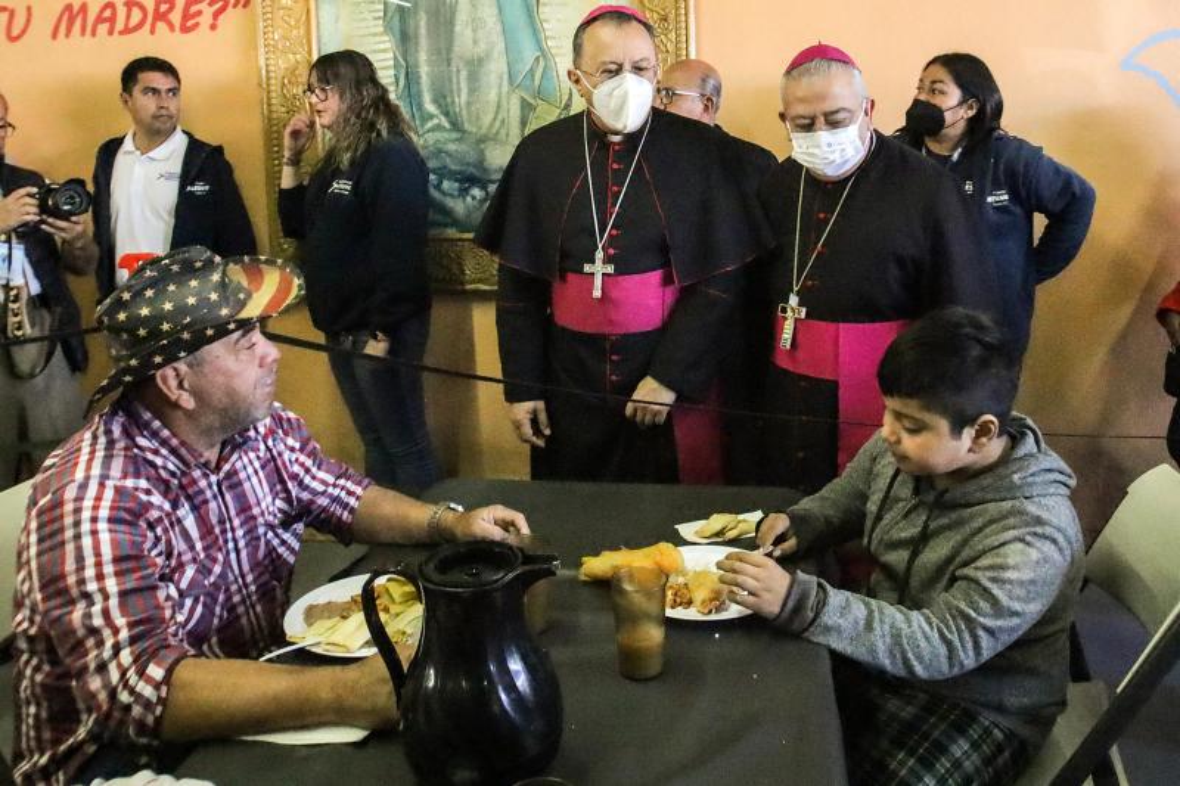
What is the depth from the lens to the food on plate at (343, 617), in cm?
134.2
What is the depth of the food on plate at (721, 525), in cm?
164.7
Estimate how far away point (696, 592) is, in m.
1.390
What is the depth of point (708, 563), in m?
1.551
